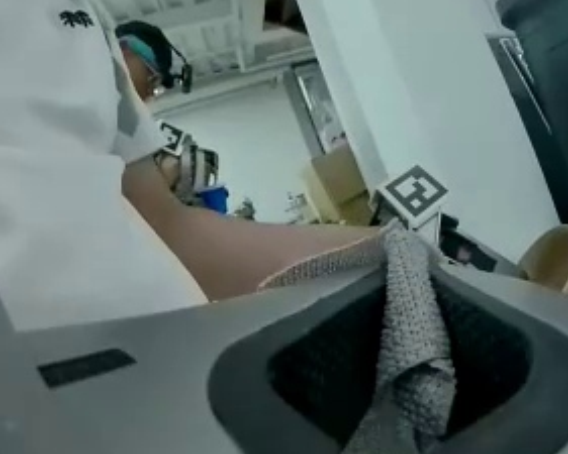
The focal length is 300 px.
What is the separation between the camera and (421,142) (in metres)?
0.454

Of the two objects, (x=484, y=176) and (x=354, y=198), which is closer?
(x=484, y=176)

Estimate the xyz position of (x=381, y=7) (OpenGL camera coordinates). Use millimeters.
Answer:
(140, 367, -408)

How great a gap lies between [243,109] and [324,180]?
7.198 feet

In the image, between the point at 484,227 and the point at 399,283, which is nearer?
the point at 399,283

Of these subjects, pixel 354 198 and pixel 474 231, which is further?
pixel 354 198

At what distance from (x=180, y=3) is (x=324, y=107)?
5.081 feet

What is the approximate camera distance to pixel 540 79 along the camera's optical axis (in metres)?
0.470

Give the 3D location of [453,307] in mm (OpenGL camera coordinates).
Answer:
(47, -27, -84)

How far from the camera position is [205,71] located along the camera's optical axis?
3234 mm

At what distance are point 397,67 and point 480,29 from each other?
0.232 metres

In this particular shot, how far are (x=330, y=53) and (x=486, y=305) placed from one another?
4.944 feet

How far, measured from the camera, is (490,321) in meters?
0.067

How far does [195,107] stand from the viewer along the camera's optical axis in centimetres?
337.8

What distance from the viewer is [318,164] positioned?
1.550 metres

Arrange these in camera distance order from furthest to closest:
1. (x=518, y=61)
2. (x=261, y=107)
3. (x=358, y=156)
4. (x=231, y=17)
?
(x=261, y=107)
(x=231, y=17)
(x=358, y=156)
(x=518, y=61)

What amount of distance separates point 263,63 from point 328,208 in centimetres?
237.3

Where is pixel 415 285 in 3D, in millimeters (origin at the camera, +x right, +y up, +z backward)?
(40, -21, -96)

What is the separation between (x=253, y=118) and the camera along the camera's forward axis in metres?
3.372

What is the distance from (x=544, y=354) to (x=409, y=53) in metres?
0.508

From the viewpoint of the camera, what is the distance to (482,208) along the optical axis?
451 mm

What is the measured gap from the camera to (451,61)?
425 mm

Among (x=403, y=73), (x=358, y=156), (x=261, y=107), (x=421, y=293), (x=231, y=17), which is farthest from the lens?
(x=261, y=107)
